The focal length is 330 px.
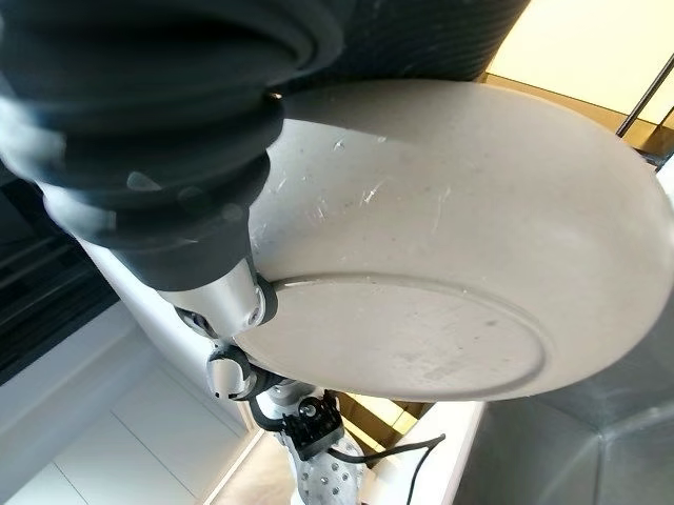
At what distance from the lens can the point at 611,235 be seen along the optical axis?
4.53 inches

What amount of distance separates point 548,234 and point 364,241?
59 millimetres

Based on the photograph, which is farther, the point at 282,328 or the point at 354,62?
the point at 282,328

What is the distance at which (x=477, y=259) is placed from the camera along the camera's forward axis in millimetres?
122

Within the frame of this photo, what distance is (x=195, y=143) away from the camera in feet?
0.200

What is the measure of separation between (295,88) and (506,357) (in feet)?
0.533

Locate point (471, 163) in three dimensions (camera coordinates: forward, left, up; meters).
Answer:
(0.093, -0.042, 0.029)

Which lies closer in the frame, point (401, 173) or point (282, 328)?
point (401, 173)

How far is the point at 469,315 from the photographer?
0.504 ft

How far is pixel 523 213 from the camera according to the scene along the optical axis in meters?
0.098

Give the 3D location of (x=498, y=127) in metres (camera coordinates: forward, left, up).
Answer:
(0.095, -0.050, 0.040)

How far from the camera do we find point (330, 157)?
10.0 cm

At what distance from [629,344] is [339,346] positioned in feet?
0.471

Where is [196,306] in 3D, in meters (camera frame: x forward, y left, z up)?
(0.108, 0.040, -0.012)

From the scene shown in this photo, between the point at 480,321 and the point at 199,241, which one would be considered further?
the point at 480,321

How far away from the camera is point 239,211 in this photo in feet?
0.265

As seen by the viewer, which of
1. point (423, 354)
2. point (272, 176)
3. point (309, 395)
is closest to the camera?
point (272, 176)

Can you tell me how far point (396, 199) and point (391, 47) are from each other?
4.3cm

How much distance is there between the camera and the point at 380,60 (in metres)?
0.097

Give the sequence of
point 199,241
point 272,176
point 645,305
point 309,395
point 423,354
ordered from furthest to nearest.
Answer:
1. point 309,395
2. point 423,354
3. point 645,305
4. point 272,176
5. point 199,241

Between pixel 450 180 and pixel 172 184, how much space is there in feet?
0.239

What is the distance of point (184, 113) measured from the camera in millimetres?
58
